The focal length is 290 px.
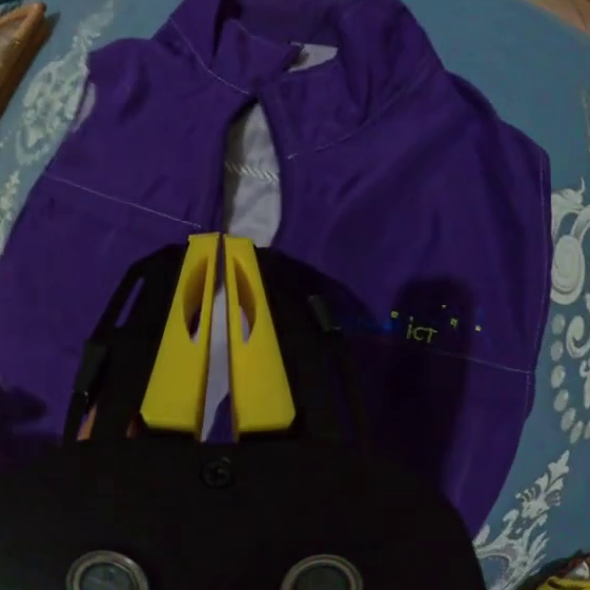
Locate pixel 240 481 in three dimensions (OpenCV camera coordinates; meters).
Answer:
(-0.008, 0.034, 0.048)

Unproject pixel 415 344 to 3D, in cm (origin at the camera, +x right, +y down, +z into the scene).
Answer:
(8.5, 3.5, 20.1)

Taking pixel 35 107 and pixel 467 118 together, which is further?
pixel 35 107

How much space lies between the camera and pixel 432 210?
0.199 metres

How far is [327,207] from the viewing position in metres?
0.203

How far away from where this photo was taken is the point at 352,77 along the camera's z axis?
0.595 feet

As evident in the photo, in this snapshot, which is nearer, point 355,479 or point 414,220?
point 355,479

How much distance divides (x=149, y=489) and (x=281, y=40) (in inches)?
13.23

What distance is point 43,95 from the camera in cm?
27.1

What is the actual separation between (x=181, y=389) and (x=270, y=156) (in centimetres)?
21.2

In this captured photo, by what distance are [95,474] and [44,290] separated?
0.302 meters

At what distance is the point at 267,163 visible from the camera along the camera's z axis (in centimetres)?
22.6

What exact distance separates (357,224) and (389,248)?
0.028m

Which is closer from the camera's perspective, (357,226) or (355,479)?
(355,479)

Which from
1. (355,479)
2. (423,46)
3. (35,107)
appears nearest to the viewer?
(355,479)

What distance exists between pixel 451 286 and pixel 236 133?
212 mm

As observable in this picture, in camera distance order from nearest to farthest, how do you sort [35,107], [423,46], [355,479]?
[355,479]
[423,46]
[35,107]

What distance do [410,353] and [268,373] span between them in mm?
156

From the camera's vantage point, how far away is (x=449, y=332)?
0.196 metres

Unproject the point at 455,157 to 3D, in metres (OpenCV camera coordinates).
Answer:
(0.127, -0.095, 0.194)

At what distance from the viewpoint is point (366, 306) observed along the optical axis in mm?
204

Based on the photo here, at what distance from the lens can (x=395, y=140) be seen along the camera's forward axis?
0.192 meters

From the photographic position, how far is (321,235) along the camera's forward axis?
204 mm
